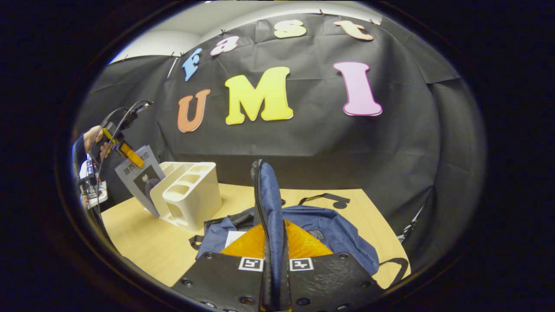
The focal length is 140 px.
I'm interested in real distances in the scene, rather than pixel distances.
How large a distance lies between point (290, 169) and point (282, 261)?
55.9 centimetres

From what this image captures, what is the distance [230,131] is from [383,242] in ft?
2.614

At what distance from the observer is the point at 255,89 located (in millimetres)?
574

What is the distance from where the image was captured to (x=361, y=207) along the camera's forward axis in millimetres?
451

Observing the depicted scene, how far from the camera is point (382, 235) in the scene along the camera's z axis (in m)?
0.278

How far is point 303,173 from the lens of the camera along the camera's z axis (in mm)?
620

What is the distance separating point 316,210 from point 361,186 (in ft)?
1.105

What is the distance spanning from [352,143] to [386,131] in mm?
168

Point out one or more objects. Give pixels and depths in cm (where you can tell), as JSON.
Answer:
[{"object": "dark sleeve", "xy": [79, 151]}, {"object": "navy blue fabric schoolbag", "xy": [329, 234], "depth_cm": 31.8}, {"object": "pale wooden table", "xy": [143, 234]}]

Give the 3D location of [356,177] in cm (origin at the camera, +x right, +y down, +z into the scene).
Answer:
(36.3, 4.4, 56.5)

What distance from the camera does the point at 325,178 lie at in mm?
606

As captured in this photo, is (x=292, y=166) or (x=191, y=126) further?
(x=191, y=126)

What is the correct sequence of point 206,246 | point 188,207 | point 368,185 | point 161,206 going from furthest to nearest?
point 368,185
point 161,206
point 188,207
point 206,246

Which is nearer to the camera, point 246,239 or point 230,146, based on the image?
point 246,239

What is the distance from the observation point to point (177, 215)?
346 mm

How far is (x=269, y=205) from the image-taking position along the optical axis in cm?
13.3

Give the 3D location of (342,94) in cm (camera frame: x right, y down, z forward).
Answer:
(26.7, -33.8, 45.3)

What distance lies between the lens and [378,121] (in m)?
0.433
